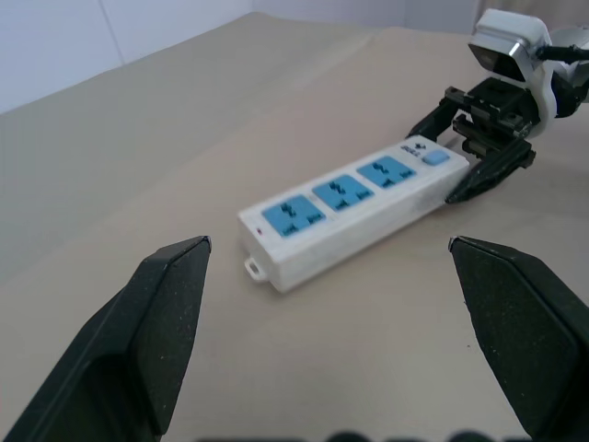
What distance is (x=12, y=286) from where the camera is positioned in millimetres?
286

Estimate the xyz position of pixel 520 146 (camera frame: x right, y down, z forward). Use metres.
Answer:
(0.169, -0.056, 0.268)

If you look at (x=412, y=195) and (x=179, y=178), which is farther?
(x=179, y=178)

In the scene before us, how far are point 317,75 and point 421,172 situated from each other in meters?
0.333

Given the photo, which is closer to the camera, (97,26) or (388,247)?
(388,247)

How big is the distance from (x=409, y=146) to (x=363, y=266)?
11.5cm

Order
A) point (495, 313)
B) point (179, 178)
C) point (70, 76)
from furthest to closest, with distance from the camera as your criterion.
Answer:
point (70, 76) → point (179, 178) → point (495, 313)

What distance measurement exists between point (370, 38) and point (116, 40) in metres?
0.461

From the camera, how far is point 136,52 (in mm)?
683

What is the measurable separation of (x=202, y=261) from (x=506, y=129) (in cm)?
27.1

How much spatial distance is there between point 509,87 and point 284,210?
199mm

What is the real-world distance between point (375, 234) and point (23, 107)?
63.7 centimetres

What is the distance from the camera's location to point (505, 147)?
0.891 ft

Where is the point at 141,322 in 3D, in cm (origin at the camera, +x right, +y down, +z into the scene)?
(-2.6, 1.7, 6.1)

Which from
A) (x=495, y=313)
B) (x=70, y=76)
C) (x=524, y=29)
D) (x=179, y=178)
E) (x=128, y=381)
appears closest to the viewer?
(x=128, y=381)

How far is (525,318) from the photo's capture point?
70 mm

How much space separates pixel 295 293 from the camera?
0.841 feet

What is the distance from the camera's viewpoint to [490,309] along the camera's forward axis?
0.083m

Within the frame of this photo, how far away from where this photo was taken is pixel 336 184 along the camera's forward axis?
0.916 feet

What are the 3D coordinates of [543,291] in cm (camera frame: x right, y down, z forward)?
(4.7, 1.3, 6.7)

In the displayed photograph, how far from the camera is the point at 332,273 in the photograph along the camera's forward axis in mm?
266

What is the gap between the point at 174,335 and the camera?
0.242ft
